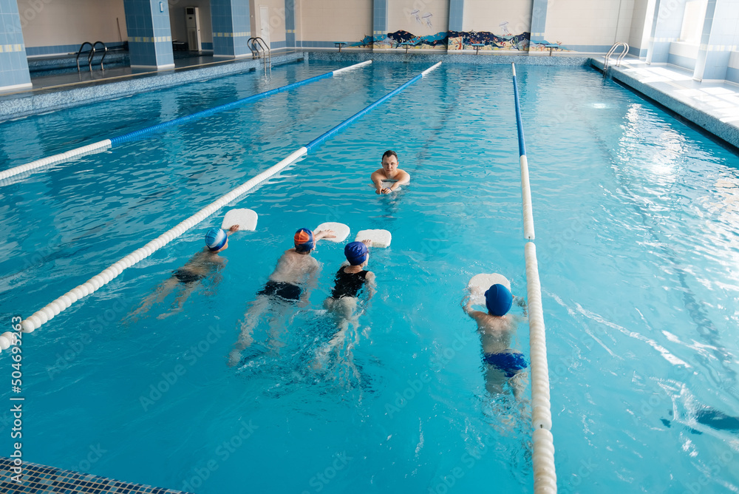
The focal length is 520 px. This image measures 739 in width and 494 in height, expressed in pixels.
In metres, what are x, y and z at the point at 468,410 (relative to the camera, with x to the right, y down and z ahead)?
(0.50, 0.83, 2.68)

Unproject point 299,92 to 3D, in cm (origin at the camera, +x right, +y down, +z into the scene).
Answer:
(-165, -366, 1238)

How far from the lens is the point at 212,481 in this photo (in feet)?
7.38

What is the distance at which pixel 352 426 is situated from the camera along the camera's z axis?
2564 mm

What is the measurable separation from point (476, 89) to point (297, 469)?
39.3ft

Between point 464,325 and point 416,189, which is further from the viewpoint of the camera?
point 416,189

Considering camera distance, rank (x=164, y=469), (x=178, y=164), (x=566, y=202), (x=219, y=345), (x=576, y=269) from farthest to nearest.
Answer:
(x=178, y=164) → (x=566, y=202) → (x=576, y=269) → (x=219, y=345) → (x=164, y=469)

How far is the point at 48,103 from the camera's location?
943 cm

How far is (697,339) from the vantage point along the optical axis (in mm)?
3215

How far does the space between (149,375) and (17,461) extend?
838 millimetres

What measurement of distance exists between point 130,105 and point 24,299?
787cm

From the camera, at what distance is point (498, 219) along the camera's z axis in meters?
4.98

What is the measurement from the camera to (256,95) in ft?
36.5

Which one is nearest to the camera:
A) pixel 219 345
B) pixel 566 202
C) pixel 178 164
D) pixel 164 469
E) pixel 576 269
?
pixel 164 469

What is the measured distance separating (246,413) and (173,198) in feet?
11.3

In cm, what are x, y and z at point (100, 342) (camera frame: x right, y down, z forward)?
(-162, 57, 314)

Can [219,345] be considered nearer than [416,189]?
Yes

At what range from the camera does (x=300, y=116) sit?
31.2 ft

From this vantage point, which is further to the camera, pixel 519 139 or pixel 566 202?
pixel 519 139

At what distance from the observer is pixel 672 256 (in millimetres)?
4250

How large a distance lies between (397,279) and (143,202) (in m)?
2.95

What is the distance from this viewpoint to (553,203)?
5.36 metres

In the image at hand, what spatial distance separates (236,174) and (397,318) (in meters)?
3.56
